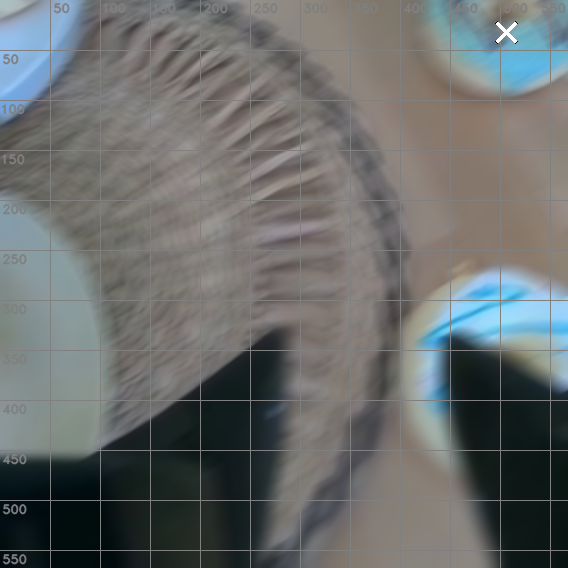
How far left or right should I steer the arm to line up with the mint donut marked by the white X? 8.2 centimetres to the right
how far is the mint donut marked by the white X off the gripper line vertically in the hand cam 8.4 centimetres up
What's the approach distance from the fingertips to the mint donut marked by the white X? 18.3 centimetres
